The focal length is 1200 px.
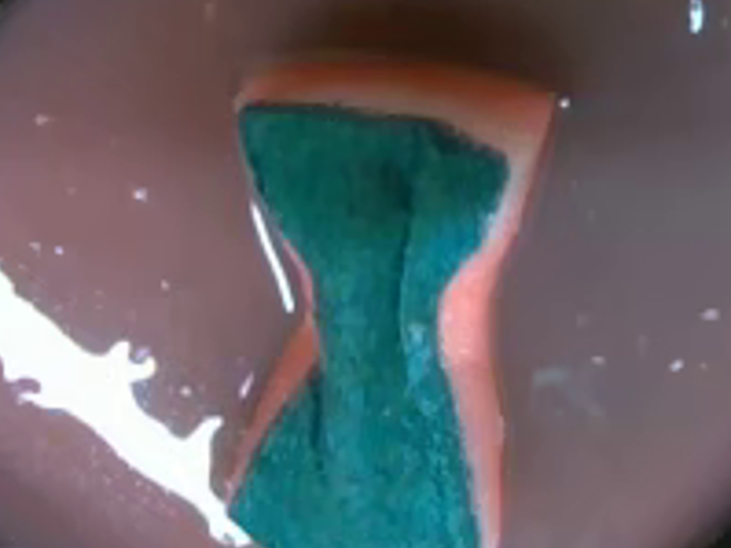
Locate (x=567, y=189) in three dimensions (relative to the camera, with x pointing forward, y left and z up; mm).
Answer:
(224, -38, 16)

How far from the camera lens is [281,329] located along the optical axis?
24.3 cm

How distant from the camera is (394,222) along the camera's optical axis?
201 millimetres

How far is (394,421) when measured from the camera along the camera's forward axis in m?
0.218

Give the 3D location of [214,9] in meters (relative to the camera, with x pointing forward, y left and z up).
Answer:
(0.220, 0.025, 0.047)

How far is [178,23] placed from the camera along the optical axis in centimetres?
22.2

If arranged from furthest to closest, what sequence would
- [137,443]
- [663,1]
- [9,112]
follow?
1. [137,443]
2. [9,112]
3. [663,1]

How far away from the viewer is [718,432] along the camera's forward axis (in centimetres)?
23.9

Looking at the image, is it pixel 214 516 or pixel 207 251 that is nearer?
pixel 207 251

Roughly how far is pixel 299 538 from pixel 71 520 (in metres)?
0.058

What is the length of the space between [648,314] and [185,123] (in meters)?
0.094

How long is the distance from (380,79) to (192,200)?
0.046 m

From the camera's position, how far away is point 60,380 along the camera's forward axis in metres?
0.253

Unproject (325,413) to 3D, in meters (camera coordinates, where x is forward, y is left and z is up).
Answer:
(0.220, 0.006, -0.025)

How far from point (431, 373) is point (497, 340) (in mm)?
28

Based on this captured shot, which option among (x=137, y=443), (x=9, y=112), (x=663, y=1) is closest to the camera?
(x=663, y=1)

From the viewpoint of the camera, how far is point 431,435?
0.219 meters

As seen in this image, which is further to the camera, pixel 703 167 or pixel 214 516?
pixel 214 516

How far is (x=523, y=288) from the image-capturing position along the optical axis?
0.233 meters

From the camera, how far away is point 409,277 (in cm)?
20.5

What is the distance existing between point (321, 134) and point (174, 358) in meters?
0.070

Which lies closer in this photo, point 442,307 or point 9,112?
point 442,307

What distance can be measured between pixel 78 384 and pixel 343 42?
0.087 m
